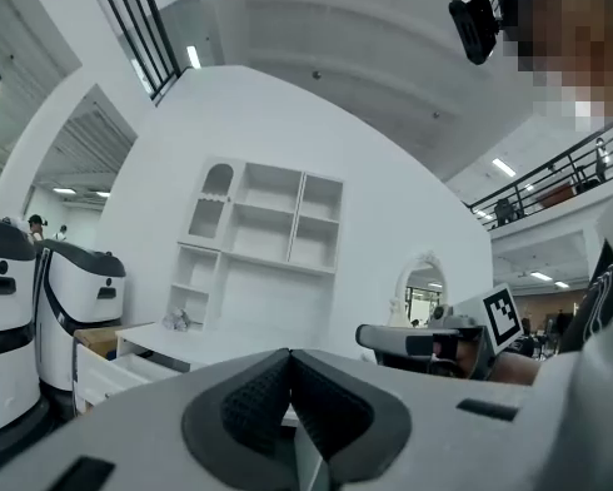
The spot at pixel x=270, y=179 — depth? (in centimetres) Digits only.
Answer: 136.7
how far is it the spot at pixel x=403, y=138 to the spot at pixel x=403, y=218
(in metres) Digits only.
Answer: 3.632
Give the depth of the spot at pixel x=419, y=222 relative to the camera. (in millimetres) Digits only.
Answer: 1595
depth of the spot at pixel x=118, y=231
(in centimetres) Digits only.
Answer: 118.3
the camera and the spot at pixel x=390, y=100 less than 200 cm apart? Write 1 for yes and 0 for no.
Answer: 0
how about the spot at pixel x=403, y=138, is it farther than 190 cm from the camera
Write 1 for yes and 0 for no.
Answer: 1
